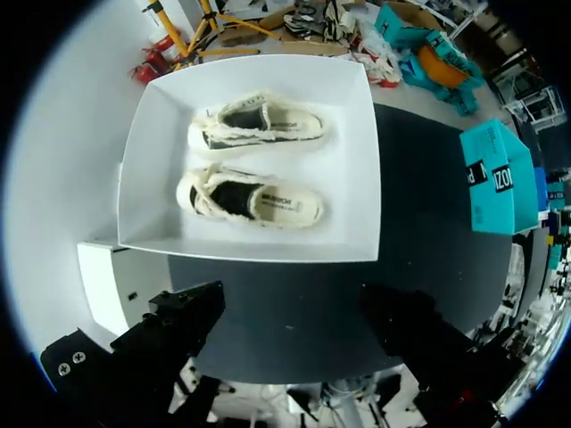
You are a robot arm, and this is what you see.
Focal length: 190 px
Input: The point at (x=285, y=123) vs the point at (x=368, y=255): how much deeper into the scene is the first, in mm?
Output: 92
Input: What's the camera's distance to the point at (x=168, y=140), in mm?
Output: 301
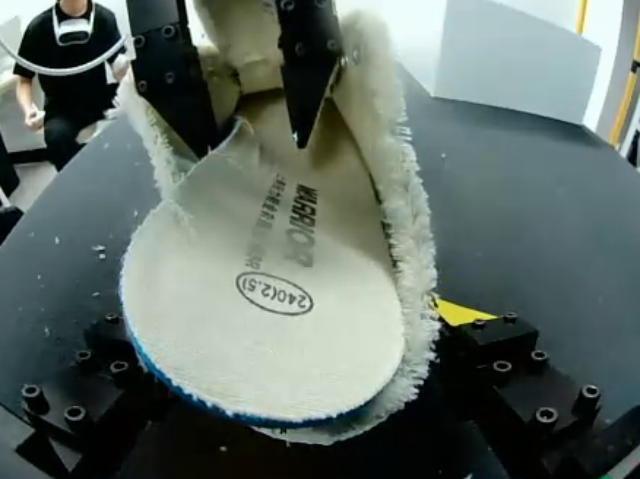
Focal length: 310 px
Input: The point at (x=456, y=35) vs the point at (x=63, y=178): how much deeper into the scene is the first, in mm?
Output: 98
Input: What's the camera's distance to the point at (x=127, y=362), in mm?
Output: 65
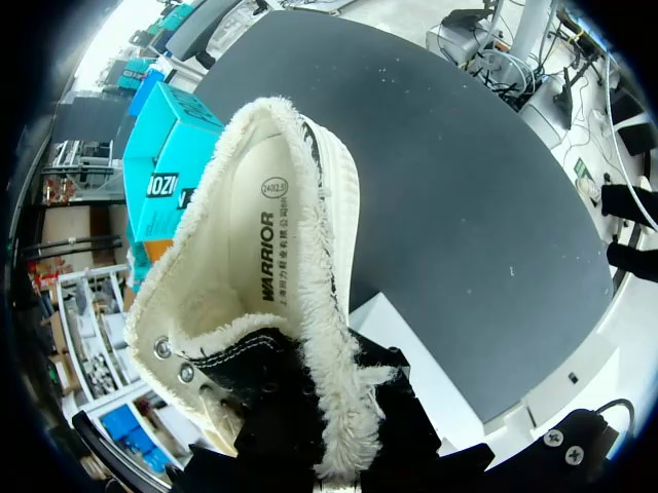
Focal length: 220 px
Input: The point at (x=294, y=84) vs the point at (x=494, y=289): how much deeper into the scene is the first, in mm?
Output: 75
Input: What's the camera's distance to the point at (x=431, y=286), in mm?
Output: 287
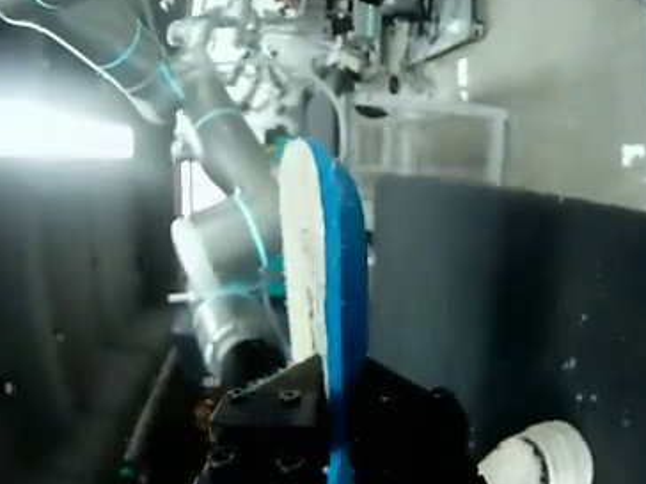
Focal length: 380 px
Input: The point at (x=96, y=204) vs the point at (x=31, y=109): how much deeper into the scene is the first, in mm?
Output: 2221
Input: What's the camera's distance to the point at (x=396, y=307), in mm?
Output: 621
